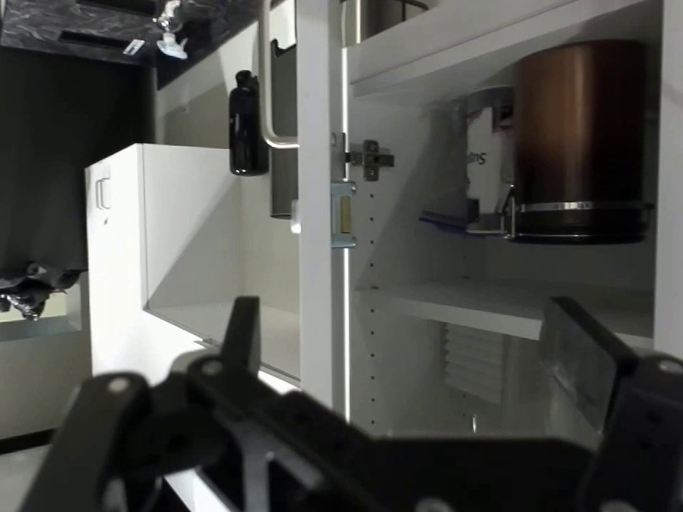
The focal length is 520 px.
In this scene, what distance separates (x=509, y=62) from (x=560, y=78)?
0.222 ft

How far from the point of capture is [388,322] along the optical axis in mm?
715

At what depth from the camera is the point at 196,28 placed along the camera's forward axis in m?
1.798

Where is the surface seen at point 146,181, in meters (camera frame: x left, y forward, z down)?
(0.556, 1.452, -0.213)

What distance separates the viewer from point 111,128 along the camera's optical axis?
2.112 m

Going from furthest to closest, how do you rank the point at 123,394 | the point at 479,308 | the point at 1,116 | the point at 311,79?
the point at 1,116, the point at 479,308, the point at 311,79, the point at 123,394

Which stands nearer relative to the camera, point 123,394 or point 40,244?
point 123,394

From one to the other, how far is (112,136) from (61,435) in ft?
7.490

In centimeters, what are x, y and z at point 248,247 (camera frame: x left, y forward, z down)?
(28.4, 157.2, -2.5)

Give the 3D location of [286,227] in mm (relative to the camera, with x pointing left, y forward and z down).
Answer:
(149, 1390, -75)

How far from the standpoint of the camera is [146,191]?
4.765ft

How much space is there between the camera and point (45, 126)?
1966mm

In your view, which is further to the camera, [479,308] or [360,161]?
[360,161]

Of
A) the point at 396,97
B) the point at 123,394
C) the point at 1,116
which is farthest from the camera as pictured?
the point at 1,116

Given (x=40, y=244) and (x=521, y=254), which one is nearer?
(x=521, y=254)

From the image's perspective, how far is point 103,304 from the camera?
1.831 meters

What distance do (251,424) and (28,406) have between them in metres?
3.168

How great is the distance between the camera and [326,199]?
31.0 cm

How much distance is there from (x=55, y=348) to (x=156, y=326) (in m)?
1.802

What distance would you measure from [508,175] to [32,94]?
1.985 m

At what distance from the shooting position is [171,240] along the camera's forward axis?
149.3 centimetres

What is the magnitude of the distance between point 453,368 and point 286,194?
48.8cm

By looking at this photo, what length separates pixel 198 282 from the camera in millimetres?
1539
